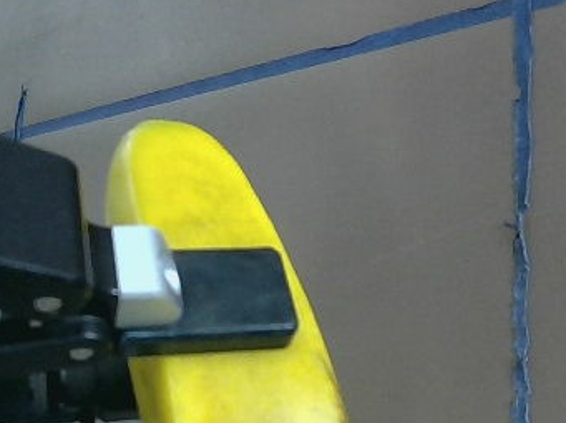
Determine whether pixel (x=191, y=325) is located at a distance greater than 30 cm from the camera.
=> nope
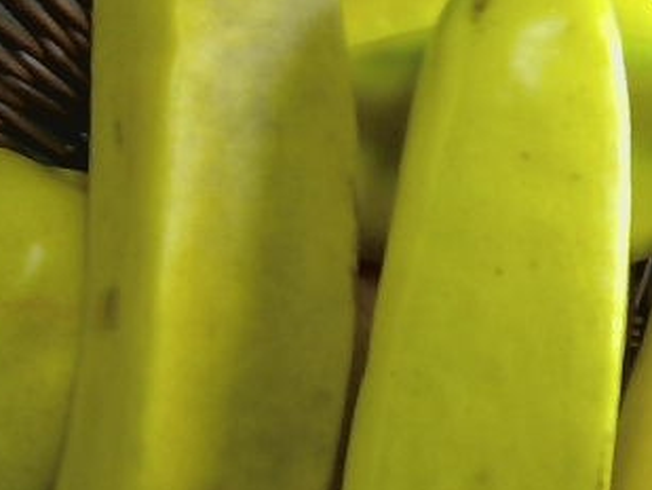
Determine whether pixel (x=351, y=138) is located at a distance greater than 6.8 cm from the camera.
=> yep
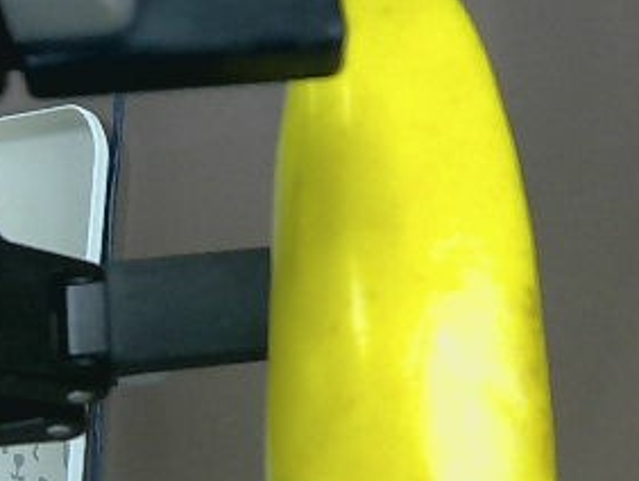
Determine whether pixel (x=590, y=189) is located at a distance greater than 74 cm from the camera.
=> nope
